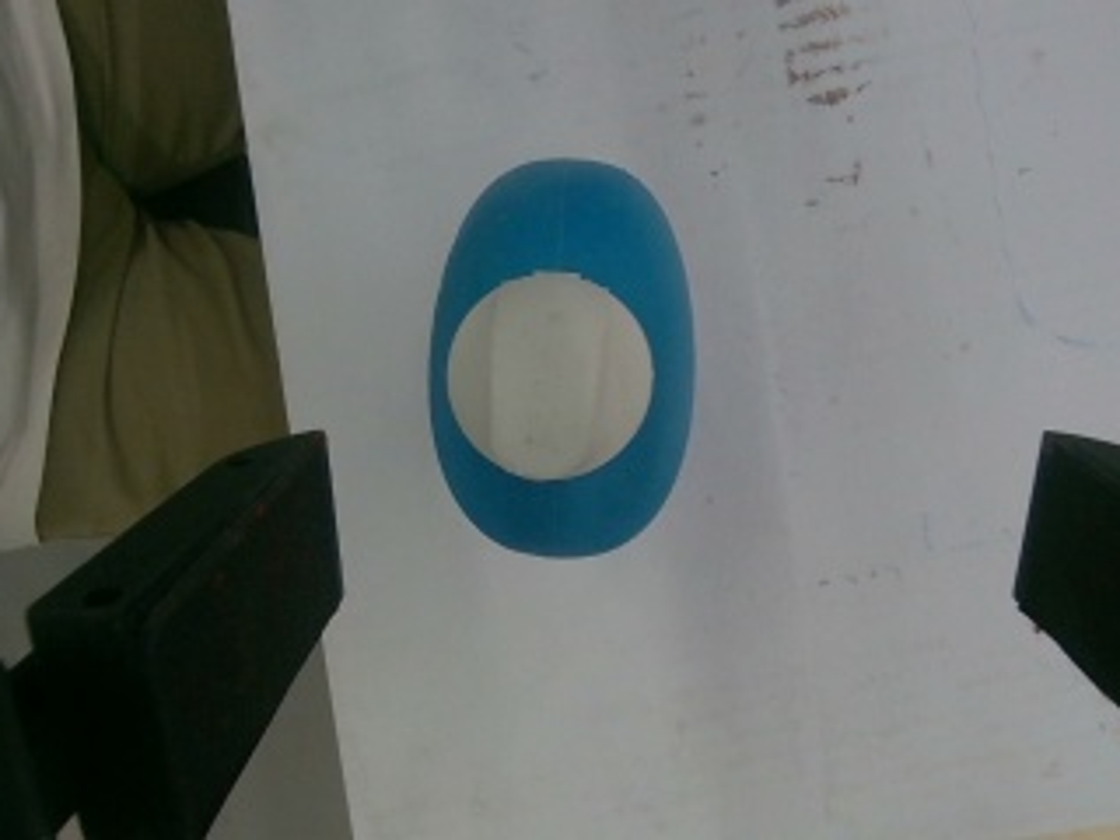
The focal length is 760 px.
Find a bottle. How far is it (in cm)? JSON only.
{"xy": [558, 502], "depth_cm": 14.2}
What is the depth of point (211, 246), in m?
0.448
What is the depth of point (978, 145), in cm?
31.0
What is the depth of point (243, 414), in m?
0.411
